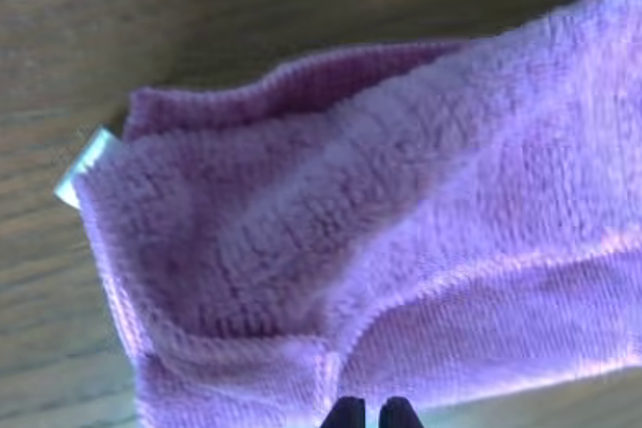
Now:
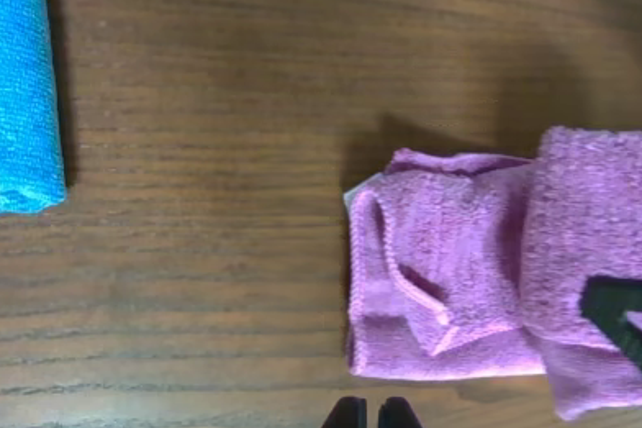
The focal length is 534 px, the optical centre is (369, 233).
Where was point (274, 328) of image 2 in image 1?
out of view
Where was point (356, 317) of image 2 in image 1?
[144, 401]
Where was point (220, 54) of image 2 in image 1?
out of view
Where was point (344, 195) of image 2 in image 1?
[79, 216]
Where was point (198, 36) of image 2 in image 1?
out of view
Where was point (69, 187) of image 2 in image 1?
out of view
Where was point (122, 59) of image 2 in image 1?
out of view
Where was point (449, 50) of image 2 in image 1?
out of view
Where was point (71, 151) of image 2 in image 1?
out of view
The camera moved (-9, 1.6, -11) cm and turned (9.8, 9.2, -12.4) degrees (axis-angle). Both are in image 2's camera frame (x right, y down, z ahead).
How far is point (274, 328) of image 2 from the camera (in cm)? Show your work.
In image 1: out of view, so can't triangulate
Depth by eye ≈ 23.1 cm
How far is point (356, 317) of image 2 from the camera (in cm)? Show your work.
In image 1: (144, 401)
Lens distortion: small
Corrected for the turn = (144, 401) rotated by (-9.8, -9.2, 12.4) degrees = (-34, 457)
Shift in x = -34 - 356 = -390 px
Pixels from centre = -34 - 369 = -403 px
Depth = (focal length × move right - pixels from centre × move ahead) / shift = (534 × (-9) - (-403) × (-11)) / (-390) = (-4806 - 4433) / (-390) = -9239 / (-390) = 23.7 cm
